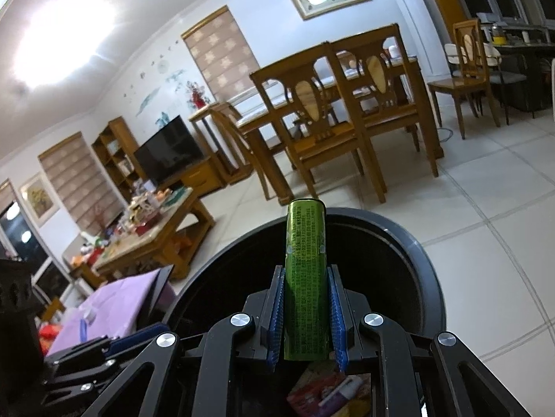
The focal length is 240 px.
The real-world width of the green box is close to 0.8 inches.
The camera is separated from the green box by 4.5 inches.
